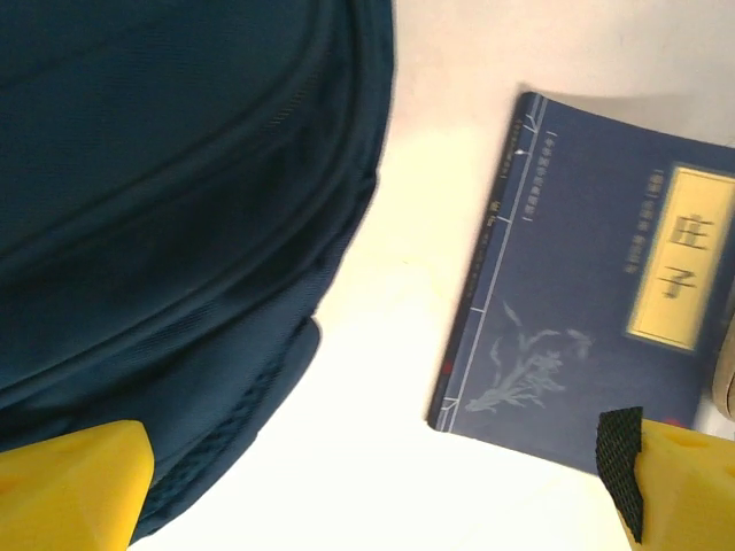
### In the picture, is moving to the backpack at pixel (x=164, y=240) from the centre a move away from or towards the left edge? Format: JSON
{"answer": "towards"}

### For a grab at the centre of this view, which way would the grab be too far relative to the backpack at pixel (x=164, y=240), right or left? Format: JSON
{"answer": "right"}

